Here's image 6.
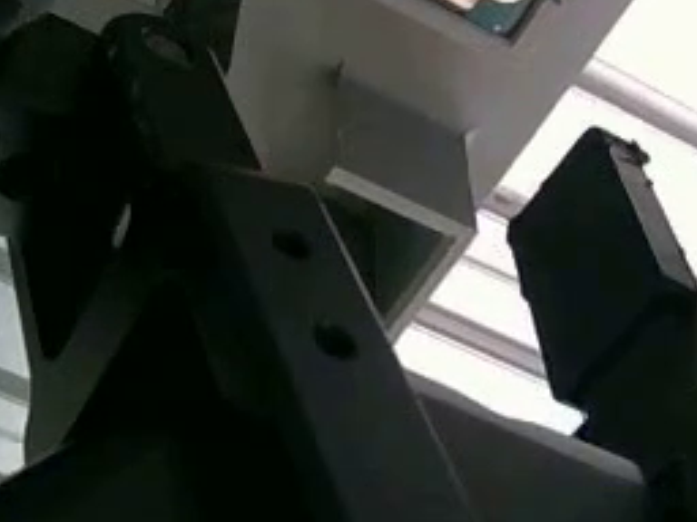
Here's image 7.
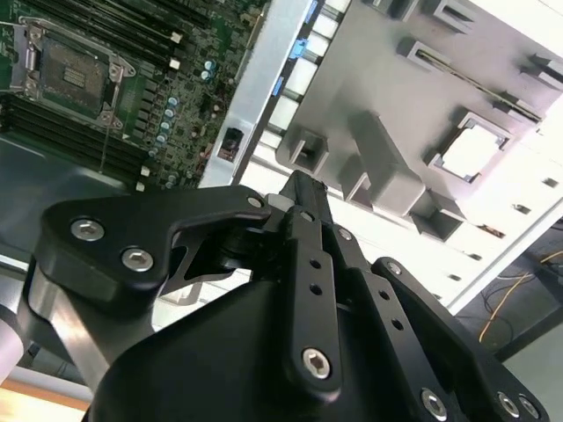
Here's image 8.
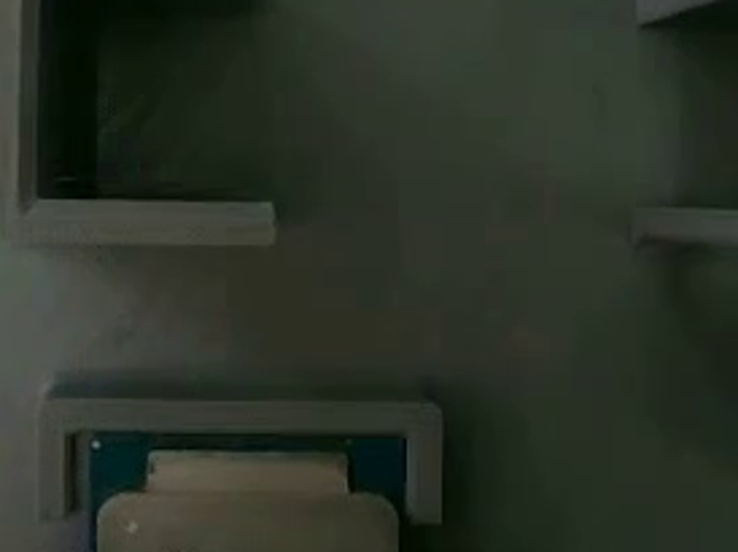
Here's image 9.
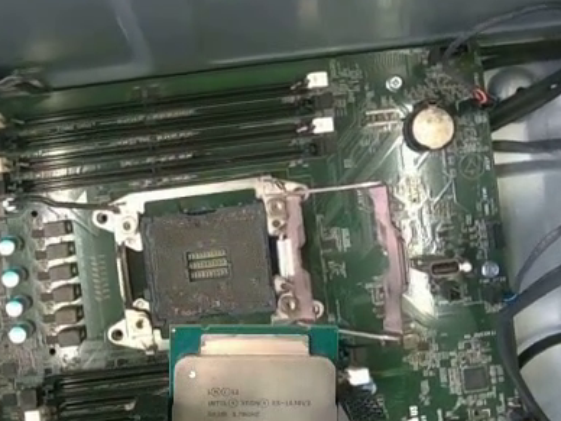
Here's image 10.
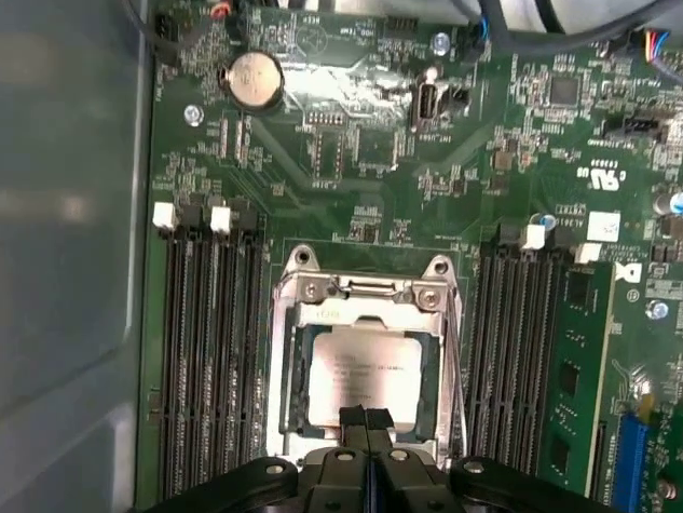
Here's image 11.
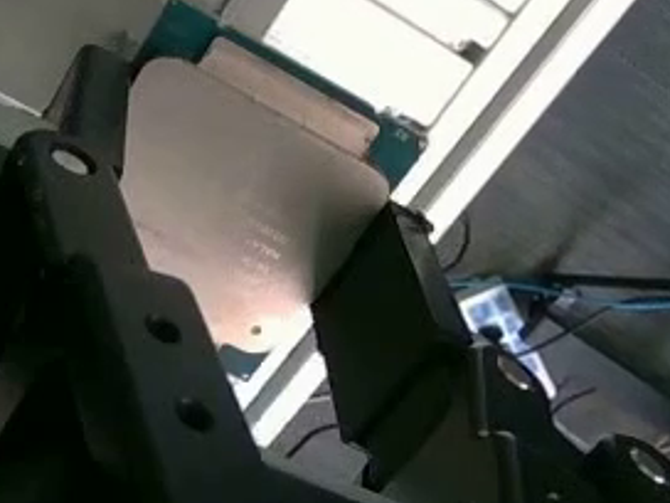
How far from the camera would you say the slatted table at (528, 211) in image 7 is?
It's 40.5 centimetres away.
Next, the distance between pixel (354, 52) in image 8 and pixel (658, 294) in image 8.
They're about 6.0 centimetres apart.
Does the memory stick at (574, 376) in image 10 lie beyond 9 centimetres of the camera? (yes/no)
yes
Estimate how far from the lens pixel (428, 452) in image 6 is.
That's 7.5 centimetres.
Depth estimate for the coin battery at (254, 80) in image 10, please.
The coin battery at (254, 80) in image 10 sits about 16.3 centimetres away.
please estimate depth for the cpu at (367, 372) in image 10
Maybe 16.9 centimetres.
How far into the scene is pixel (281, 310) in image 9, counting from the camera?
It's about 27.2 centimetres away.
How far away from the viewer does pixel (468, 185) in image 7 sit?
38.1 centimetres or so.
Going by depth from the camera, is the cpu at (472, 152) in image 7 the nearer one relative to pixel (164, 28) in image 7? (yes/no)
no
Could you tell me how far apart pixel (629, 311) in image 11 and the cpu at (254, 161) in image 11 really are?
Estimated: 143.3 centimetres.
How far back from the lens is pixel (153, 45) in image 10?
15.3 centimetres or so.
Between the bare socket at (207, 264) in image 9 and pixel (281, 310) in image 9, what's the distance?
4.1 centimetres
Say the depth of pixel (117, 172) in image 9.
Roughly 26.6 centimetres from the viewpoint.
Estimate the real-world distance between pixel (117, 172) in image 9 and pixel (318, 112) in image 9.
Approximately 9.9 centimetres.
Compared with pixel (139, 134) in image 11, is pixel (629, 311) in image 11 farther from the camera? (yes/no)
yes
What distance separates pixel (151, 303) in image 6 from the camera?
9.4 centimetres.
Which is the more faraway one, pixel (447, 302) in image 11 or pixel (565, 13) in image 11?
I'd go with pixel (565, 13) in image 11.
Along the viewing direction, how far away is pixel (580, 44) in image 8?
Somewhere near 16.8 centimetres.
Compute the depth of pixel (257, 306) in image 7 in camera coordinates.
8.0 centimetres.
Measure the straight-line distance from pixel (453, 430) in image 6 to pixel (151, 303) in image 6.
approx 2.8 centimetres
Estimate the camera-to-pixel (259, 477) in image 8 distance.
15.3 centimetres.
